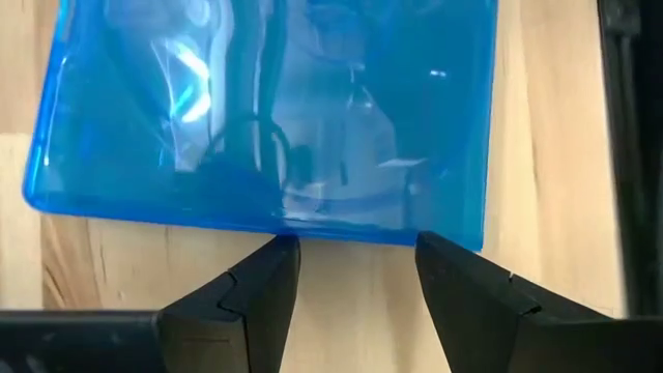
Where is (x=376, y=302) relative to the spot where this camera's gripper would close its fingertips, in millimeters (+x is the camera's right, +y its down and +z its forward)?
(4, 18, 2)

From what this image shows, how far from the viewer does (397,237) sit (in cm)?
10.8

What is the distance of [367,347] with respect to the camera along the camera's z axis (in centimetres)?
11.0

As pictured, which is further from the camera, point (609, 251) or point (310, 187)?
point (609, 251)

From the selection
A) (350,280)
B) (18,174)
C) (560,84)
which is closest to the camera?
(18,174)

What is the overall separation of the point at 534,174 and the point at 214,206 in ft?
0.413

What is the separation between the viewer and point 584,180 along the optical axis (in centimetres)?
14.9

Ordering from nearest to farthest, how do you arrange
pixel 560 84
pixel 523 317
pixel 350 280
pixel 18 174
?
pixel 523 317 → pixel 18 174 → pixel 350 280 → pixel 560 84

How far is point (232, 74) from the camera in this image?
0.096 m

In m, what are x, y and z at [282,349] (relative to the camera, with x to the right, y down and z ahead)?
(-0.013, 0.040, 0.084)

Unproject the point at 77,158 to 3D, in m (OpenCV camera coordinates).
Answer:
(-0.064, -0.008, 0.083)

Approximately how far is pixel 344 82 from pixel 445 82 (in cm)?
3.7

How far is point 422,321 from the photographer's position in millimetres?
118

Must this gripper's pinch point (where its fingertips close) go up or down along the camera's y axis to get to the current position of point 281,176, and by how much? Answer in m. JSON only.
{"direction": "up", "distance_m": 0.023}

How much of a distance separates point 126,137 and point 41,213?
0.027 m

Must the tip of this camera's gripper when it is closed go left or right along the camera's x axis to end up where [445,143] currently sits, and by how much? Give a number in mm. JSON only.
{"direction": "right", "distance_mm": 28}

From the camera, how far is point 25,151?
8.1 cm

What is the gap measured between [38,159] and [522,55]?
170 mm

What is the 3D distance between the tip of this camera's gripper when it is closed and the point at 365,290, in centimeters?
1.4

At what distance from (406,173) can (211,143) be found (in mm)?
60

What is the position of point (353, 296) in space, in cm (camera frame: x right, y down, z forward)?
(0.6, 3.5, 10.9)

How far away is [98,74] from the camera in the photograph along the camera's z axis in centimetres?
8.6

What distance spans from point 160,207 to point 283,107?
1.73 inches

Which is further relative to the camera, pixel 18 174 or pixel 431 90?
pixel 431 90

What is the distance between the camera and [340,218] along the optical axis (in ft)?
0.336

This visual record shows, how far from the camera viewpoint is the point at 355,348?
10.9 centimetres

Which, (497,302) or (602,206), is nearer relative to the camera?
(497,302)
